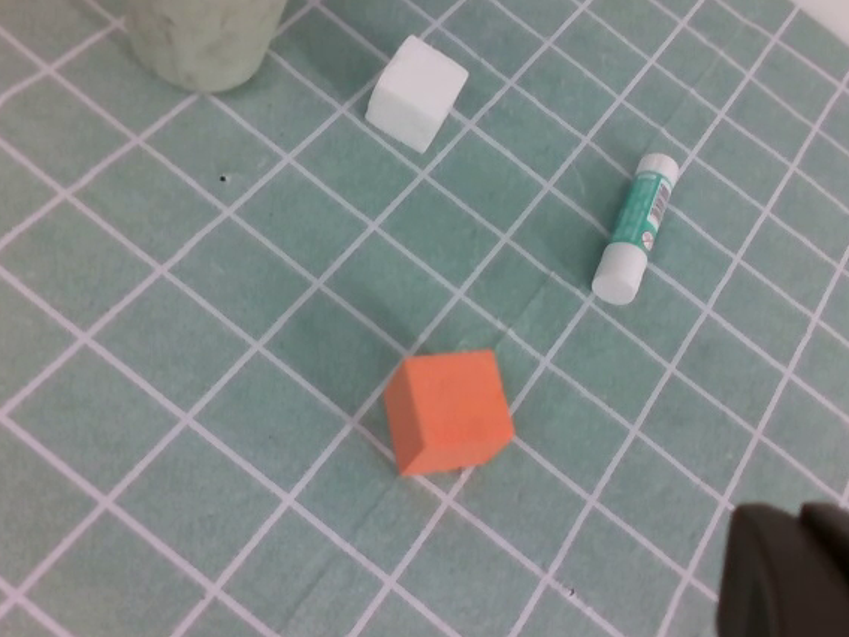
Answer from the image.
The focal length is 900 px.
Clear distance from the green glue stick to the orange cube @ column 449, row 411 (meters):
0.090 metres
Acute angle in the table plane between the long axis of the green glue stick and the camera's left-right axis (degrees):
67 deg
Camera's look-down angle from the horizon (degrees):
58 deg
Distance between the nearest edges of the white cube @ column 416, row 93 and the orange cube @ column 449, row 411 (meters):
0.119 metres
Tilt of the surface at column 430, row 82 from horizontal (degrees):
7 deg
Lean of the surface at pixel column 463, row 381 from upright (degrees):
88 deg
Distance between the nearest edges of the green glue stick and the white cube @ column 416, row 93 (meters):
0.094 metres
